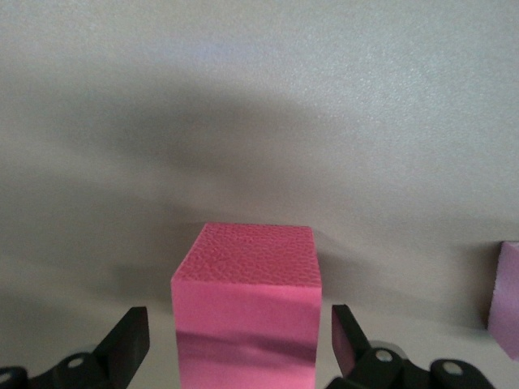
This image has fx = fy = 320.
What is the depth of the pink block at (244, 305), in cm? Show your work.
Physical size ≈ 5.5 cm
Edge pixels: (173, 305), (320, 305)
Apparent size = 320 - 173 = 147 px
Depth = focal length × physical size / apparent size = 320 × 5.5 / 147 = 12.0 cm
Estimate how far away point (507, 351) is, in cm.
16.2
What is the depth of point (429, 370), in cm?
10.0
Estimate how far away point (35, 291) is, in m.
0.196
